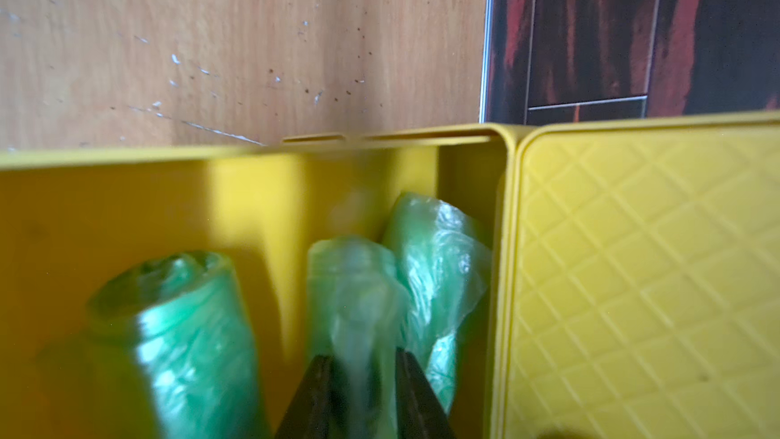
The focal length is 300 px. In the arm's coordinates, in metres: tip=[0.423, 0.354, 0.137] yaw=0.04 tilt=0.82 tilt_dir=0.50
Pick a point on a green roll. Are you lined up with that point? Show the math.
Green roll: at (173, 357)
Going straight down, the gripper lands at: (358, 371)
Error right in the picture ≈ -0.046 m
Error up in the picture ≈ 0.017 m
Picture right, in the arm's axes = (cos(yaw), sin(yaw)) = (cos(0.04), sin(0.04)) = (0.999, 0.040)
Picture up, in the arm's axes = (-sin(yaw), cos(yaw)) = (-0.040, 0.999)
Move = error right × picture right + error up × picture up = -0.046 × (0.999, 0.040) + 0.017 × (-0.040, 0.999) = (-0.047, 0.015) m
Target = tip + move = (0.423, 0.354) + (-0.047, 0.015) = (0.376, 0.369) m
Distance to move = √((-0.047)² + 0.015²) = 0.049 m
Lined up (within 0.02 m)? 0.049 ≥ 0.02, so no
